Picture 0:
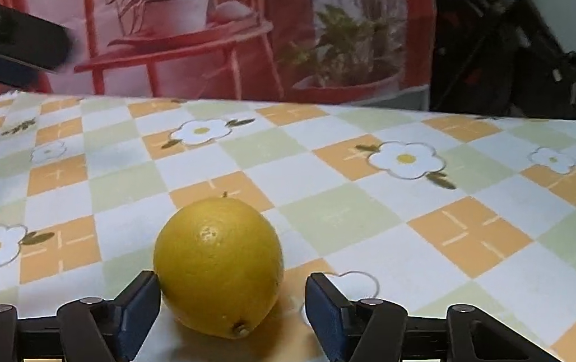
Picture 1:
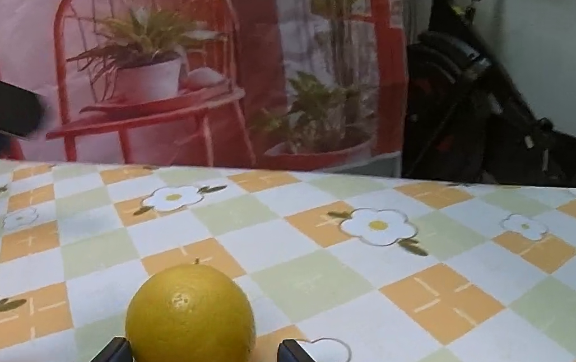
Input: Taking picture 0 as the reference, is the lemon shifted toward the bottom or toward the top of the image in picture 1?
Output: toward the bottom
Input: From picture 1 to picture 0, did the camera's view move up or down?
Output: down
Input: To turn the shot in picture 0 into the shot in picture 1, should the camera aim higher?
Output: yes
